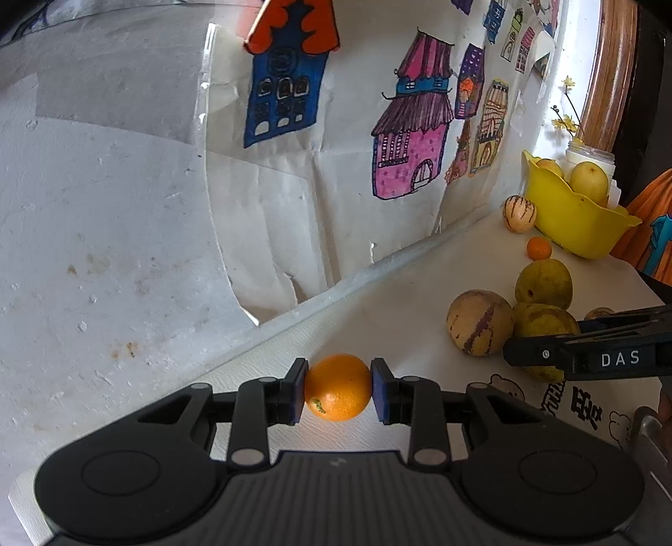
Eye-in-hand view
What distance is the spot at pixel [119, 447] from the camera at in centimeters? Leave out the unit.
5.3

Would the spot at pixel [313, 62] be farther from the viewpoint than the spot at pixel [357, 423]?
No.

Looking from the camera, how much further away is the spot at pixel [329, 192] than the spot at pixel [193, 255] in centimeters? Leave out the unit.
2.7

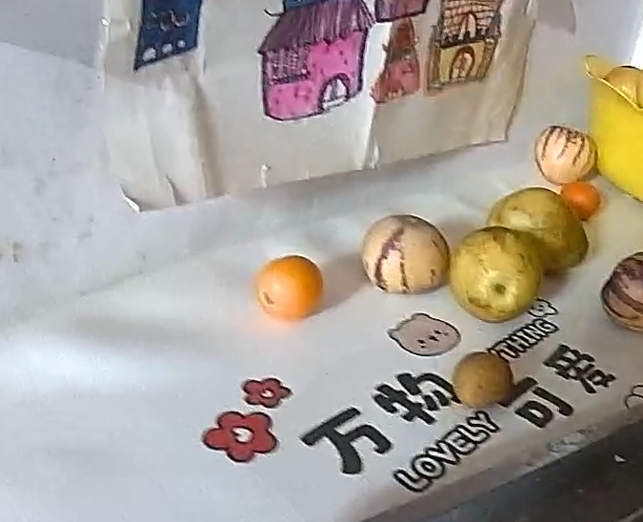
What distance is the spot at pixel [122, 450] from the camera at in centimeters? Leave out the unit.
27.9

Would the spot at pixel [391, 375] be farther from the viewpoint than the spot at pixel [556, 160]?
No.

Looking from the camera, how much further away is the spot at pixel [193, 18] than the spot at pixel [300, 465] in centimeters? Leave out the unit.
6.8

